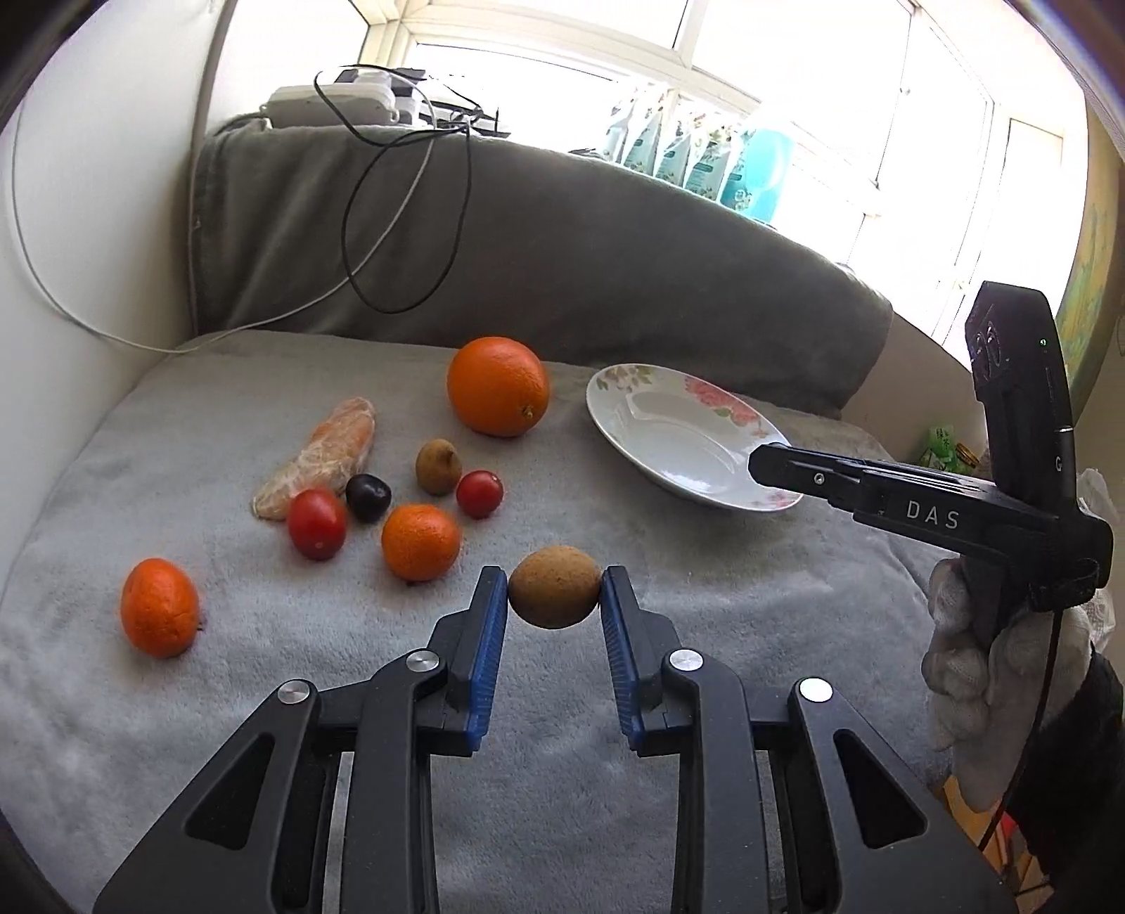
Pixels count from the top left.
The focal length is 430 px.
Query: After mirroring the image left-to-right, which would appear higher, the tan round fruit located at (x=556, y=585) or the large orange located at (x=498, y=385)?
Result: the large orange
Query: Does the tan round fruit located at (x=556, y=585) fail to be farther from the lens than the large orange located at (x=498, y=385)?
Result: yes
